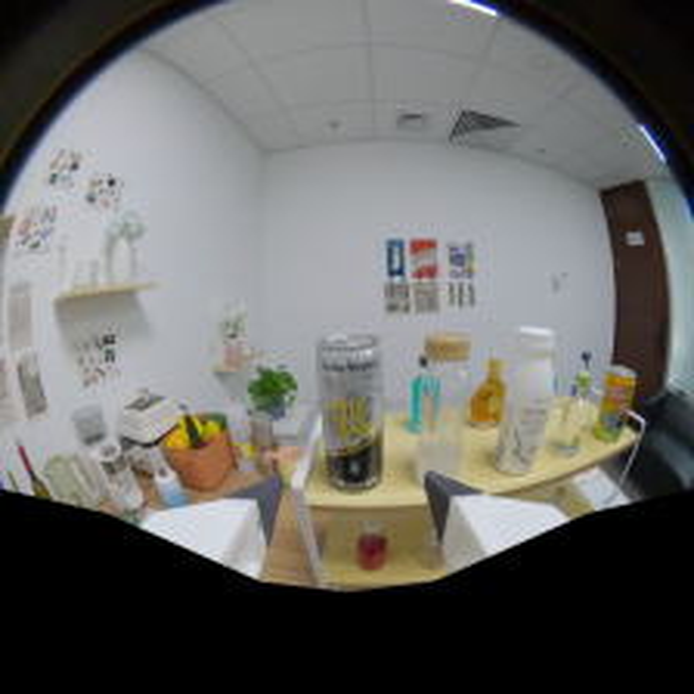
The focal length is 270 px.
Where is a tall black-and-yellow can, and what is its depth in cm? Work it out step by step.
Position in the image: (351, 413)
Endpoints: (323, 412), (382, 412)
Size in the image = 382 - 323 = 59 px
Actual size ≈ 4.8 cm
Depth = focal length * actual size / size in the image = 270 * 4.8 / 59 = 22.0 cm
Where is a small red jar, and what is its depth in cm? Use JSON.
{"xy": [373, 546], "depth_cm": 26.3}
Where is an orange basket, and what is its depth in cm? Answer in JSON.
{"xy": [199, 453], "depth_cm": 58.5}
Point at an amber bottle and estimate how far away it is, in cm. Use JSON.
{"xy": [487, 395], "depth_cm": 32.0}
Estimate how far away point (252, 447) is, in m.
0.724
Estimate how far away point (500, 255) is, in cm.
182.6
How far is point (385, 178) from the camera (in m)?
1.792
